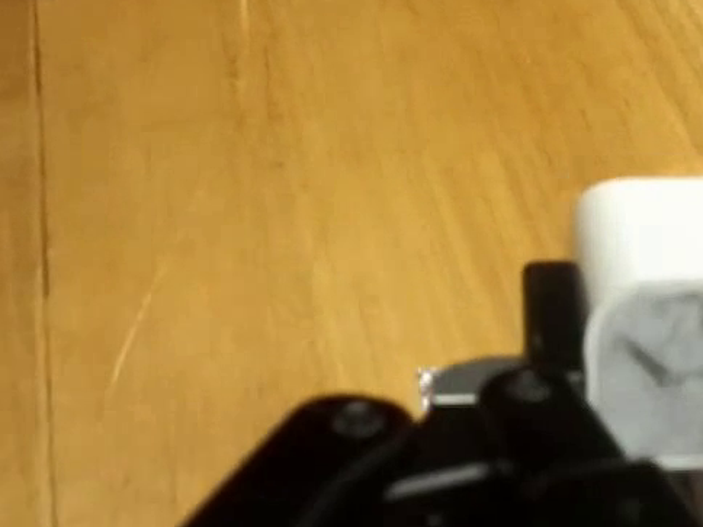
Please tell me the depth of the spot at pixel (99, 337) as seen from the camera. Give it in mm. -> 313mm
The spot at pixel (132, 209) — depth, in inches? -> 13.4in
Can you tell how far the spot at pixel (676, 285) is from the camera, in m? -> 0.132m
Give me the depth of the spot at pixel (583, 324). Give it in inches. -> 5.7in
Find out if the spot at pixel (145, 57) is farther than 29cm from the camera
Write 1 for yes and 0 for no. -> 1
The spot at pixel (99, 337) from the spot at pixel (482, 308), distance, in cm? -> 10.6cm
